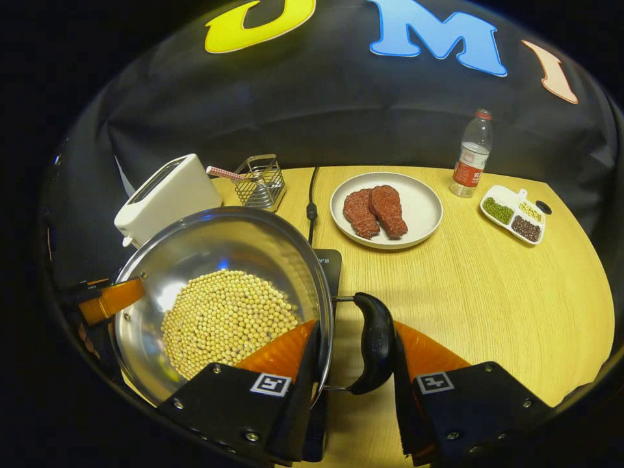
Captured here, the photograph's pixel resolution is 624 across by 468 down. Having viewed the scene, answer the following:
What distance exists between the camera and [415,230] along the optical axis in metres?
0.325

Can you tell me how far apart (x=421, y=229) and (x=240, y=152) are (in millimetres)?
487

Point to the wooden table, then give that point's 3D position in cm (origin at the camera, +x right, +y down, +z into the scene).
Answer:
(484,292), at (24.8, 9.9, 21.6)

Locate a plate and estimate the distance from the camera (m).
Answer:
(416, 227), 0.328 m

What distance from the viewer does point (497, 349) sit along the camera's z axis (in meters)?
0.149

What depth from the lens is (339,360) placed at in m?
0.210

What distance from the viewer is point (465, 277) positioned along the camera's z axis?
244 mm

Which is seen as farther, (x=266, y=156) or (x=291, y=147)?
(x=291, y=147)

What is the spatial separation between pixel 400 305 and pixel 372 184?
0.286 m

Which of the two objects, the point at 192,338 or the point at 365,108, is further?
the point at 365,108

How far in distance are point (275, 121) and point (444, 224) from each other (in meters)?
0.457

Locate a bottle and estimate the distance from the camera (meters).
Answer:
(471, 156), 0.287 meters

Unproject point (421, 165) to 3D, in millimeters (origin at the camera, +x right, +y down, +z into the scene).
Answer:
(283, -213, 472)

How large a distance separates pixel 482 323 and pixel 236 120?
664 millimetres

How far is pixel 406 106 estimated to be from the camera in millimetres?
358

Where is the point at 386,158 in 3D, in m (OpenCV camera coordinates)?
(0.185, -0.224, 0.483)

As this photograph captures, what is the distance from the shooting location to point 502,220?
0.912ft

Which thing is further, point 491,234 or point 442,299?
point 491,234

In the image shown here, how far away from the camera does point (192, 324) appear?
19.8cm

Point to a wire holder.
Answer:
(260, 182)

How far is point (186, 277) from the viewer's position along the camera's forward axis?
24.3 cm
